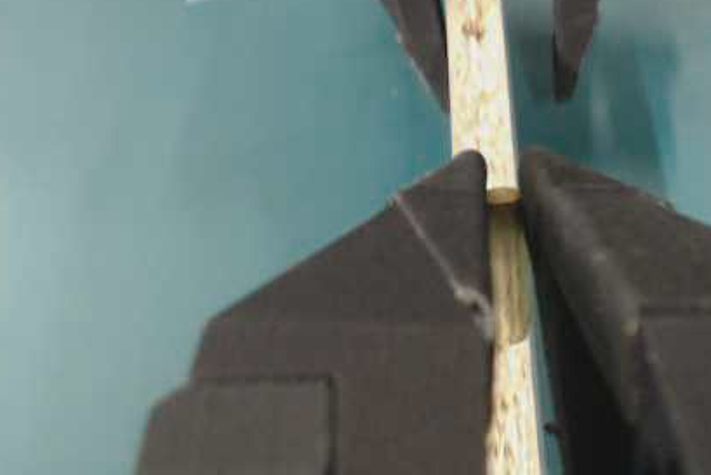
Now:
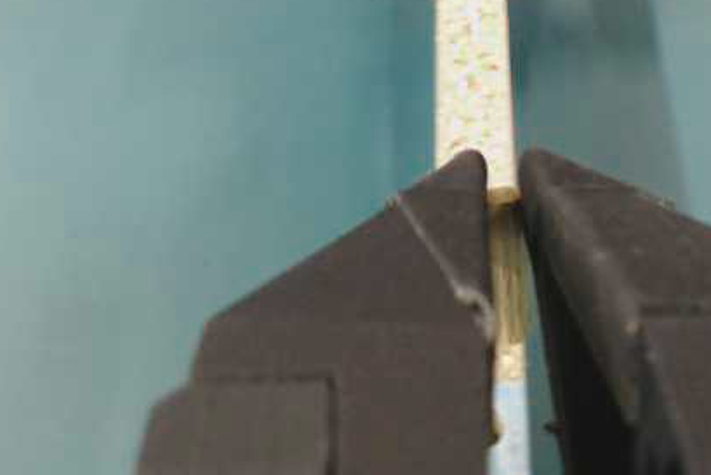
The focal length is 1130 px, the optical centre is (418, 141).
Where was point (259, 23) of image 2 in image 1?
[287, 124]
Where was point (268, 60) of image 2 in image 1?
[298, 163]
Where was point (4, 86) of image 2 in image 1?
[57, 194]
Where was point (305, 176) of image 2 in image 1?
hidden
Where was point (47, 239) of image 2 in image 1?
[110, 351]
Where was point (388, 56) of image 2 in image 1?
[408, 158]
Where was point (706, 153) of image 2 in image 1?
out of view
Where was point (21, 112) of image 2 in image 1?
[75, 221]
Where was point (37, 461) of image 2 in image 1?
out of view
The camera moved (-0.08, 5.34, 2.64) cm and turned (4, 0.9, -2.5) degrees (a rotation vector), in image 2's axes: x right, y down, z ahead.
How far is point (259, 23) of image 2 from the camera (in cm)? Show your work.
In image 1: (287, 124)
Lens distortion: small
Corrected for the turn = (287, 124) rotated by (-4, -0.9, 2.5) degrees = (268, 197)
Shift in y = 197 - 23 = 174 px
Pixels from centre = 197 - 141 = 56 px
Depth = (focal length × move down - pixels from centre × move ahead) / shift = (1130 × 5.34 - 56 × 2.64) / 174 = (6034.2 - 147.84) / 174 = 5886.36 / 174 = 33.8 cm
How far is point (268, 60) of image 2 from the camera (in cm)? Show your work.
In image 1: (298, 163)
Lens distortion: small
Corrected for the turn = (298, 163) rotated by (-4, -0.9, 2.5) degrees = (277, 237)
Shift in y = 237 - 60 = 177 px
Pixels from centre = 237 - 141 = 96 px
Depth = (focal length × move down - pixels from centre × move ahead) / shift = (1130 × 5.34 - 96 × 2.64) / 177 = (6034.2 - 253.44) / 177 = 5780.76 / 177 = 32.7 cm
